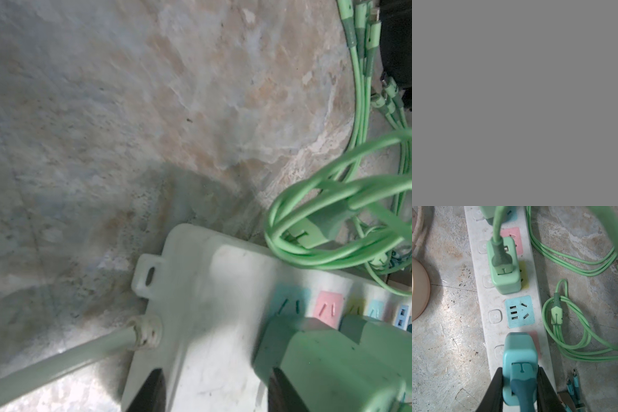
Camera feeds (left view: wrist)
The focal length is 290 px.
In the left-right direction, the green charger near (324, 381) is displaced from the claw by 0.04m right.
